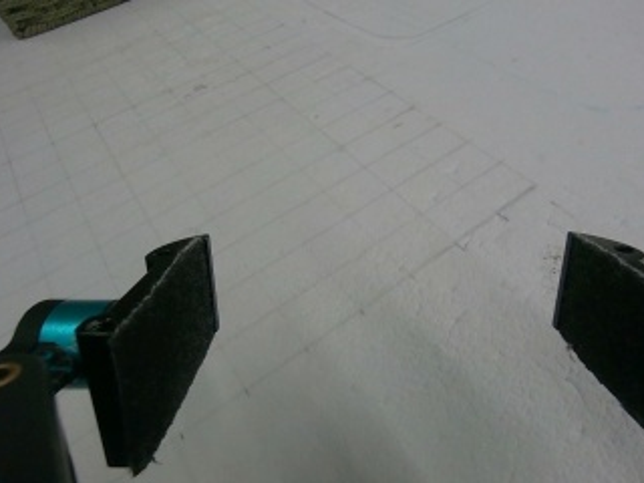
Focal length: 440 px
[INFO] deeper of pixel (25, 246) and pixel (421, 95): Pixel (421, 95)
[INFO] pixel (453, 461) camera distance: 4.8 in
[INFO] larger camera distance pixel (445, 296) or pixel (117, 105): Pixel (117, 105)
[INFO] pixel (546, 280) depth estimate: 6.0 in
